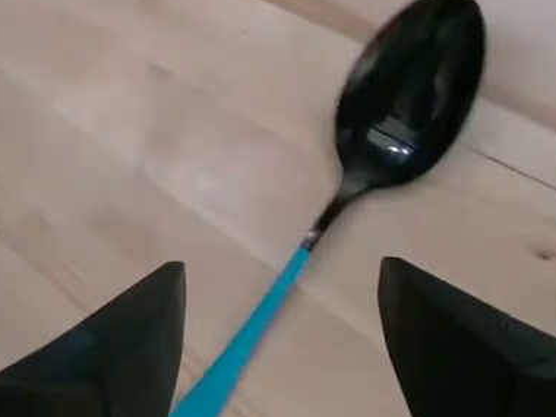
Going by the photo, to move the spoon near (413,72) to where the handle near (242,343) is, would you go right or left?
left
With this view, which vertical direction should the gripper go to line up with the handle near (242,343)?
down
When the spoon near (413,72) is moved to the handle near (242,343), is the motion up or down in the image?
down
